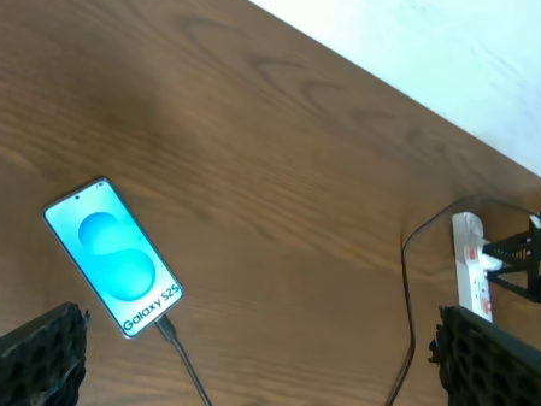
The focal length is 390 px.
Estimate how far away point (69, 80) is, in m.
0.408
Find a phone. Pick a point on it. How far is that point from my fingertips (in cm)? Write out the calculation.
Where the fingertips would meet: pixel (255, 328), depth ≈ 9.5 cm
Phone: pixel (89, 218), depth ≈ 37.3 cm
Ahead = object depth − fingertip depth = 37.3 − 9.5 = 27.8 cm
Right of the fingertips ≈ -16.2 cm
Down from the fingertips ≈ -0.6 cm
Total distance = √(ahead² + right² + down²) = √(27.8² + (-16.2)² + (-0.6)²) = 32.2 cm
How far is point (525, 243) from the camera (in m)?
0.574
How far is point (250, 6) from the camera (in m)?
0.581
